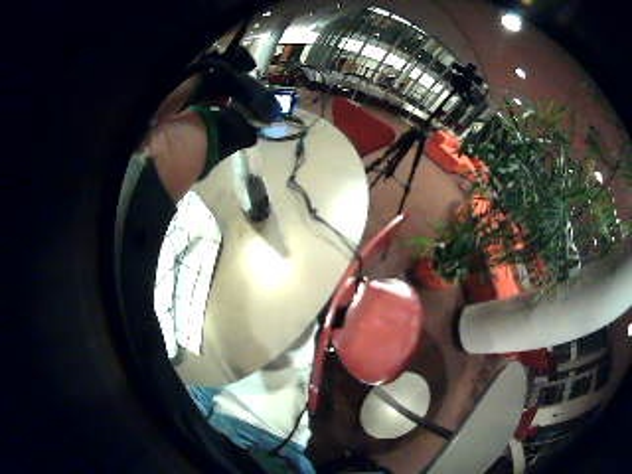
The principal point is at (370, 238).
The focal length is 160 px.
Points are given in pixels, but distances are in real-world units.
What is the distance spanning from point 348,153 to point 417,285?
0.977 m

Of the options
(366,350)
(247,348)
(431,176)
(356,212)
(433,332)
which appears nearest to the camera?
(247,348)

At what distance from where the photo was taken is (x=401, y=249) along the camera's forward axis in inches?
47.27

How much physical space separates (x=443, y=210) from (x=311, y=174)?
162.0 centimetres

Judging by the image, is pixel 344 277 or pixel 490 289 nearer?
pixel 344 277

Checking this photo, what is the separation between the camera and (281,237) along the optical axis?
25.3 cm

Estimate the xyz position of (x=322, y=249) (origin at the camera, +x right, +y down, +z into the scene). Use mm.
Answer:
(-83, 19, 274)

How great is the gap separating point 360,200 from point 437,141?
2.511 metres

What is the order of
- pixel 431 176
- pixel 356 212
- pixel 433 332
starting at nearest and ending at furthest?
pixel 356 212 < pixel 433 332 < pixel 431 176

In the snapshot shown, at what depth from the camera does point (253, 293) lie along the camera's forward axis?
0.640 ft

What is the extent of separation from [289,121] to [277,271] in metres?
0.496

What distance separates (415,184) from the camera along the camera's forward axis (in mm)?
1666

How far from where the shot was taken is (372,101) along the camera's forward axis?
2.982 meters

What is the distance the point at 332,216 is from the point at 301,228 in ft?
0.219

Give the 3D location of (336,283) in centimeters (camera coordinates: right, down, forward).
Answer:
(-5.6, 7.3, 25.7)

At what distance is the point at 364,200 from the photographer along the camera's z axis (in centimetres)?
36.1

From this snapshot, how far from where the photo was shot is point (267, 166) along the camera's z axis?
30.1 cm

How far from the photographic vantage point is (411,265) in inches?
45.58

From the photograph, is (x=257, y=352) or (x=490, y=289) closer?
(x=257, y=352)

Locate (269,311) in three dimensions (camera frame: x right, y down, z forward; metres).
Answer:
(-0.150, 0.107, 0.195)

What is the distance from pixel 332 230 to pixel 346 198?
97 millimetres

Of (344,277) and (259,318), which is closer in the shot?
(259,318)

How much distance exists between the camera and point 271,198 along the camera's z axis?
275 mm
